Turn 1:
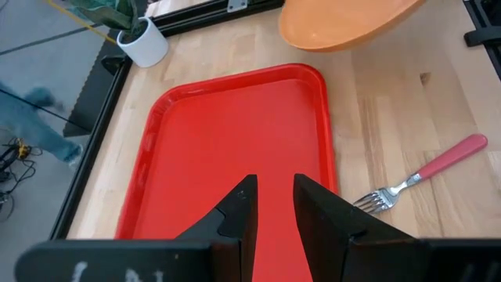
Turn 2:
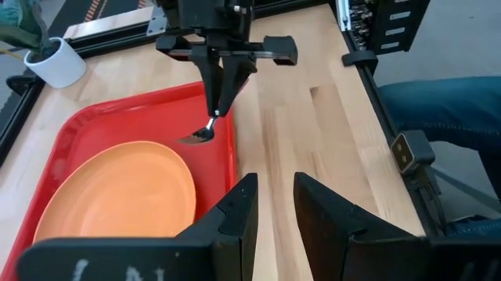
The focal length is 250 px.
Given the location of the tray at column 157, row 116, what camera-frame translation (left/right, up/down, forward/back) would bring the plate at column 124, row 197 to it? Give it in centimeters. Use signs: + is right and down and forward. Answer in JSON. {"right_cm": 2.3, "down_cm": -14.1, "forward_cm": 8.5}
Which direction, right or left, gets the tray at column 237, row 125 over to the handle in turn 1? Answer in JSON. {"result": "right"}
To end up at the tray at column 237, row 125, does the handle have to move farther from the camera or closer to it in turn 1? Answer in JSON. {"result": "farther"}
